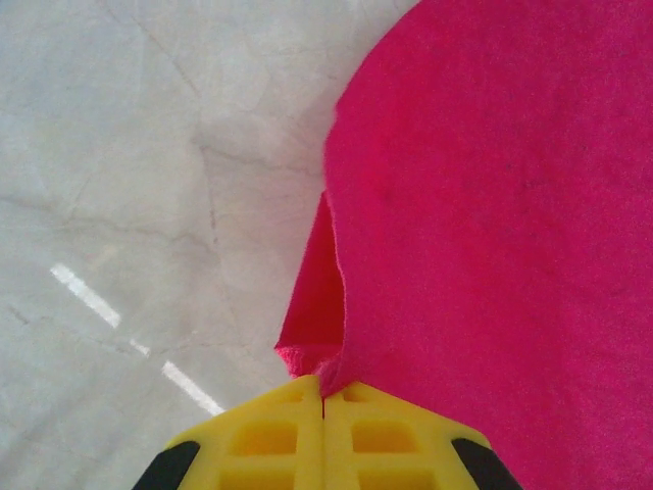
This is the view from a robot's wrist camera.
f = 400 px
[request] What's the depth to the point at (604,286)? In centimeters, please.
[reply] 26.1
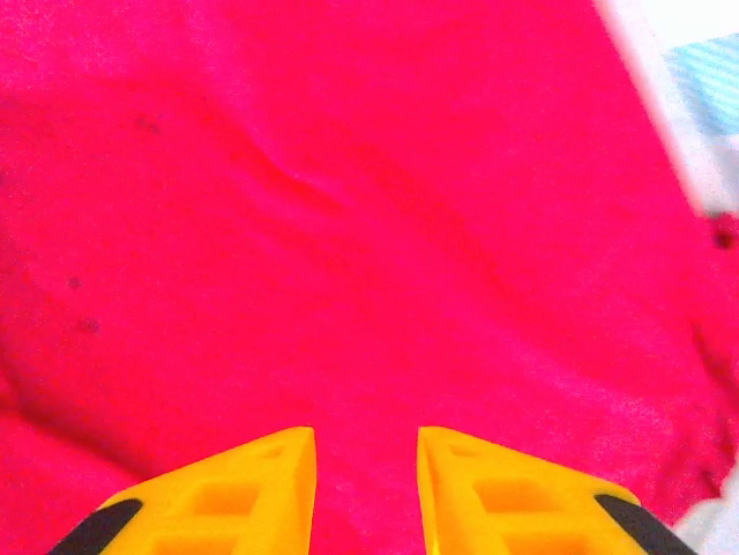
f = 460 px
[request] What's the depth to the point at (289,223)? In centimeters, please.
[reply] 20.5
